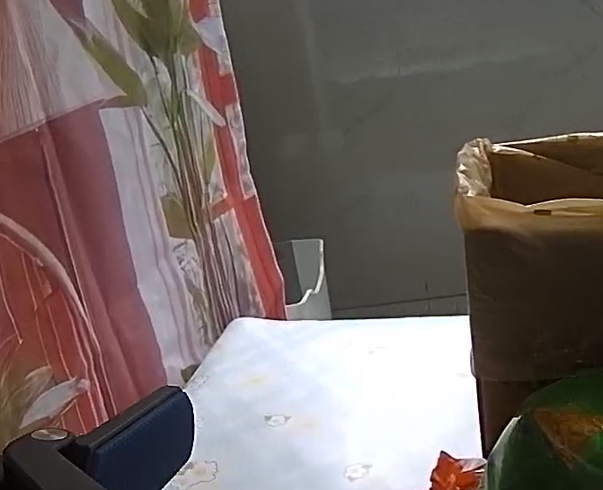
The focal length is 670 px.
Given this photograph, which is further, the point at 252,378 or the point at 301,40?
the point at 301,40

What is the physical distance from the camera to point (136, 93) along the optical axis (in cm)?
71.9

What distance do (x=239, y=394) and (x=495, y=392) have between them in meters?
0.303

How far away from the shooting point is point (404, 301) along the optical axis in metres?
1.854

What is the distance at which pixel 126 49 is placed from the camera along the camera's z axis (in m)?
0.696

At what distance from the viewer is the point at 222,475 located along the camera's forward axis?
561mm

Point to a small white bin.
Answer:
(305, 278)

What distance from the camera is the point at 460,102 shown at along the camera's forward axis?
5.311ft

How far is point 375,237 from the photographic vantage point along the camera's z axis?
5.865 feet

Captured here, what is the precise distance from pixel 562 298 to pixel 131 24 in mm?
542

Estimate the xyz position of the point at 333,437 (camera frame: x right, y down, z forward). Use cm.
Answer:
(2.6, 17.1, 58.3)

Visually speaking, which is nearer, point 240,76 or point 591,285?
point 591,285

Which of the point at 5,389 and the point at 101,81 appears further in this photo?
the point at 101,81

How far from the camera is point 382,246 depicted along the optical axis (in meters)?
1.796

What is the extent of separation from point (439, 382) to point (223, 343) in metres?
0.281

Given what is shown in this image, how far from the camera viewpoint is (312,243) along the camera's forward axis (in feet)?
4.611

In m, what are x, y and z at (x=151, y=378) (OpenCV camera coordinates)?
(-0.167, 0.144, 0.718)

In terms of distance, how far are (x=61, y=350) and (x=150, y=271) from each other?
186 millimetres
